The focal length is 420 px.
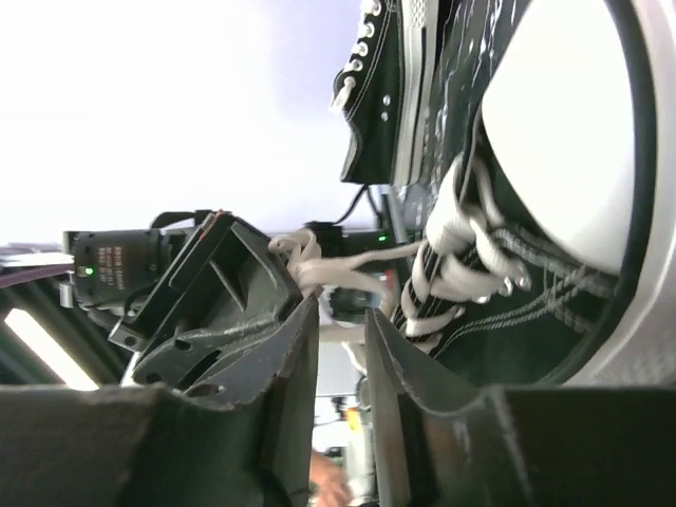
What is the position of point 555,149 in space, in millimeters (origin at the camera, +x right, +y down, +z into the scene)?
(46, -23, 88)

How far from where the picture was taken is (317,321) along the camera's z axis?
0.144 metres

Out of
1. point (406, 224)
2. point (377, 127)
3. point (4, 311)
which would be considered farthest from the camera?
point (4, 311)

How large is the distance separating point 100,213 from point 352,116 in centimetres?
74.8

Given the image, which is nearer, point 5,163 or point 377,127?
point 377,127

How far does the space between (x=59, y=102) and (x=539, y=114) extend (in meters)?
0.869

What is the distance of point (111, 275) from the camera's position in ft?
0.910

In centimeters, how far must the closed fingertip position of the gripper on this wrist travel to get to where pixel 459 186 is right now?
6.1

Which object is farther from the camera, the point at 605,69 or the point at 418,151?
the point at 418,151

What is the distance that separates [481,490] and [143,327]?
226mm

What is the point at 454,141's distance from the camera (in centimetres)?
29.1

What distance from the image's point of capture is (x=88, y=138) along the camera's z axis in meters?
0.774

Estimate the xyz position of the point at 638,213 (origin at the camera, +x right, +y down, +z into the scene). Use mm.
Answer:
(54, -8, 75)

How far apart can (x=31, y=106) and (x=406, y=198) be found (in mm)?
695

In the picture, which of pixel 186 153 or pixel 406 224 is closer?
pixel 406 224

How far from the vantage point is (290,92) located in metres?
0.737

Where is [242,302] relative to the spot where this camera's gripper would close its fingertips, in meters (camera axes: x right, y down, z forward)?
(-0.043, 0.001, 0.036)

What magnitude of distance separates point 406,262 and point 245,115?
0.442 metres

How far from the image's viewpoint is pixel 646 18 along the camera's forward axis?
6.3cm

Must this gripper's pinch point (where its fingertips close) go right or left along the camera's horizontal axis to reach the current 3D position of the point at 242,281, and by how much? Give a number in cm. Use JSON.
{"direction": "left", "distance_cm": 4.7}

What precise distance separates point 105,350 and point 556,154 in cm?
352.7

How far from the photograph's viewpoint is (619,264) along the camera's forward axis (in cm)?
8.2

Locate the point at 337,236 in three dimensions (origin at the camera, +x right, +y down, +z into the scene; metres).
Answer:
(-0.007, -0.031, 0.586)

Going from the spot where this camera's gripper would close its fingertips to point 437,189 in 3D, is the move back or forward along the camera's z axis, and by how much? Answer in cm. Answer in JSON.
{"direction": "forward", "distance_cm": 19.6}

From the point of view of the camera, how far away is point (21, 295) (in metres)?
2.373

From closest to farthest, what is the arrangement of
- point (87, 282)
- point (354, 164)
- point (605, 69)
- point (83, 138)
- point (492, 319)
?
point (605, 69)
point (492, 319)
point (87, 282)
point (354, 164)
point (83, 138)

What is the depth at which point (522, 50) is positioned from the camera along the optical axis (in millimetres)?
97
